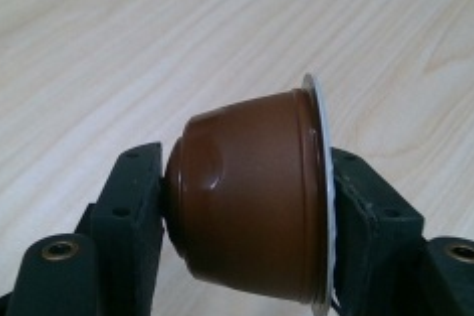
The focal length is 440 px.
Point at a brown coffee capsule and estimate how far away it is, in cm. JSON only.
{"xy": [248, 206], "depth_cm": 8.3}
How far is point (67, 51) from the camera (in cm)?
23.0
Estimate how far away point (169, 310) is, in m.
0.166
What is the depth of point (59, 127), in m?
0.206
